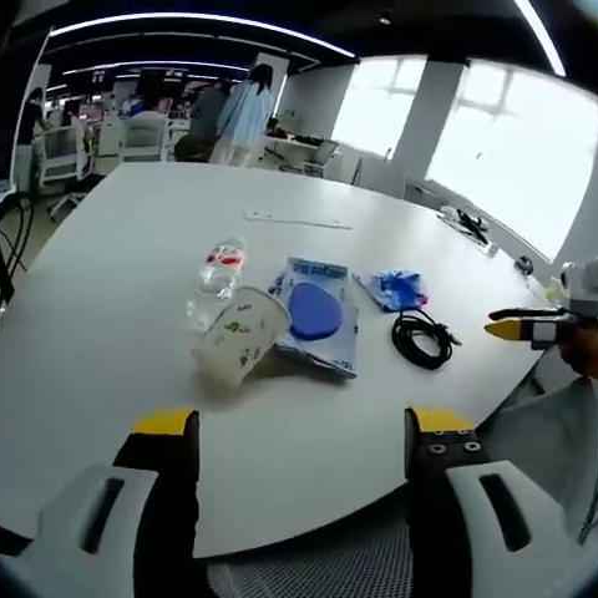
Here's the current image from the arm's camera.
Operator: Between the paper cup near (246, 330) and the small blue tissue pack near (320, 336), how far is it, in millimeters? Number only.
Robot: 126
Operator: Roughly how long would you say the paper cup is, in millimeters? Number only.
Robot: 94
Operator: Is the breadth of the paper cup smaller than 100 mm? Write 1 for yes and 0 for no.
Robot: 1
Operator: Okay, the paper cup versus the small blue tissue pack near (320, 336): which one's closer to the camera?
Robot: paper cup
